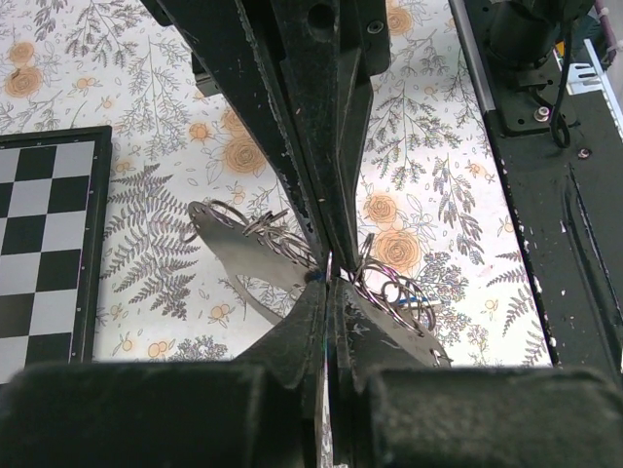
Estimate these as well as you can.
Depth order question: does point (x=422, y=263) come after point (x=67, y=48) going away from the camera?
No
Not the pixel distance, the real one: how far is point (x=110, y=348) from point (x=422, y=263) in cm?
27.6
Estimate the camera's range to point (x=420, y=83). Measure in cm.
42.2
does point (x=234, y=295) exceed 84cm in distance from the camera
No
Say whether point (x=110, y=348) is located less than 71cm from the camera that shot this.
Yes
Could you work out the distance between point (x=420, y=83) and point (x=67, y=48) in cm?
38.7
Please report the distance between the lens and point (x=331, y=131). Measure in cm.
12.1
